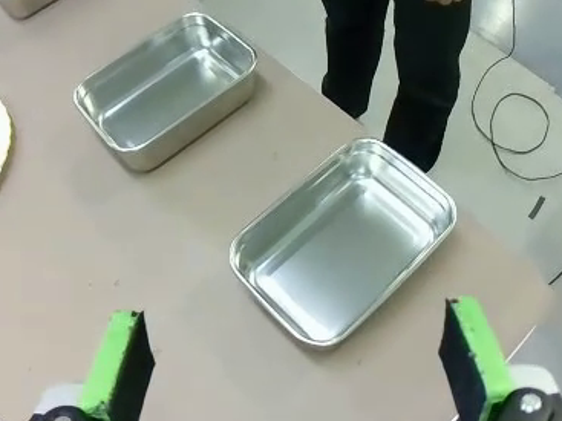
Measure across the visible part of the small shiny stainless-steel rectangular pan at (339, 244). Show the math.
Actual size ≈ 13.1 cm
Edge pixels: (294, 189), (394, 289)
Size in the image = √((394 − 294)² + (289 − 189)²) = 141 px
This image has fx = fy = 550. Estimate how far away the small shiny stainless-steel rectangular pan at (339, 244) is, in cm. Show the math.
Distance from the camera = focal length × actual size / size in the image = 550 × 13.1 / 141 = 51.1 cm
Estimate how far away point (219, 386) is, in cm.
45.6
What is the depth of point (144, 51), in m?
0.618
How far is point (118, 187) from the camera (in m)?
0.576
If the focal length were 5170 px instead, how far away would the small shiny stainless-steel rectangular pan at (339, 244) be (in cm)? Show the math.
Distance from the camera = focal length × actual size / size in the image = 5170 × 13.1 / 141 = 480.3 cm
